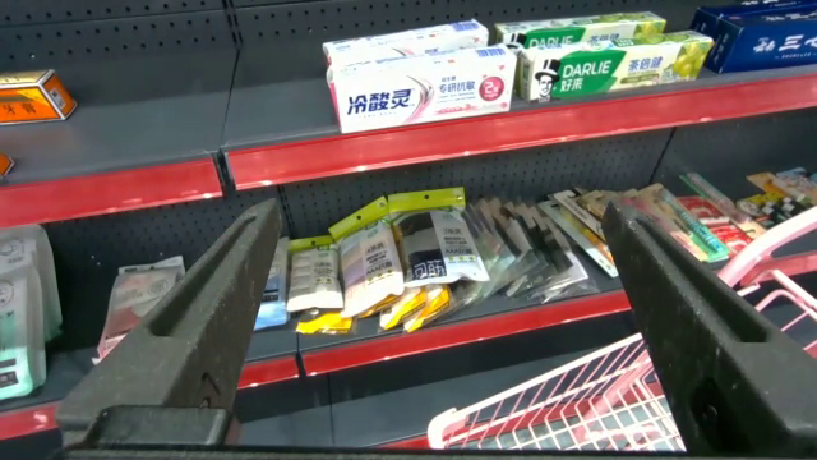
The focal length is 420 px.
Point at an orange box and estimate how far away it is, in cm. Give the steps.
Pixel: (35, 97)
Edge pixels: (35, 72), (38, 120)
Apparent size = √((38 - 35)² + (120 - 72)²) = 48 px
True size ≈ 5.3 cm
Depth = focal length · true size / apparent size = 420 · 5.3 / 48 = 46.4 cm
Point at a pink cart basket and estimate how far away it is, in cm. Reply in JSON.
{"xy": [591, 406], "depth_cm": 105.6}
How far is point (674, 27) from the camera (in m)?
0.716
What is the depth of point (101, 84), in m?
0.554
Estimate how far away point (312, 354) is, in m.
0.734
